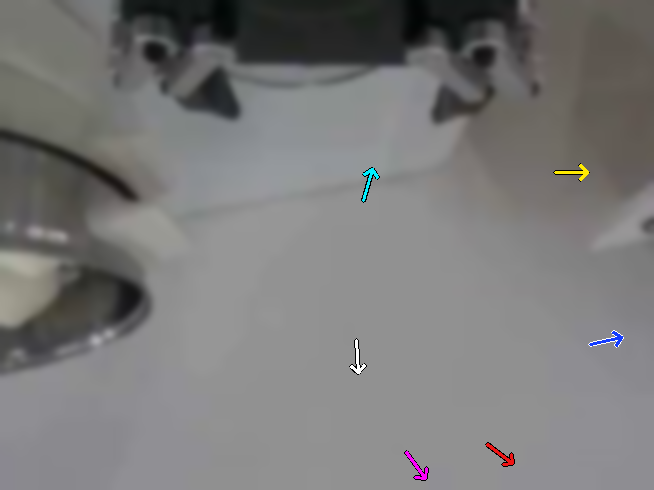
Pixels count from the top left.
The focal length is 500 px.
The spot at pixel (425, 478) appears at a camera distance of 62.9cm.
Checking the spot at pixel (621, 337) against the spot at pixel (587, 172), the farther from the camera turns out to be the spot at pixel (587, 172).
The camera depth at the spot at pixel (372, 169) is 74.8cm.
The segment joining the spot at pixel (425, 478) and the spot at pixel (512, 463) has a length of 11.9cm.
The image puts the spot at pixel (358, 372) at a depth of 67.6cm.
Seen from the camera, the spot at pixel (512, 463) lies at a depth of 64.4cm.
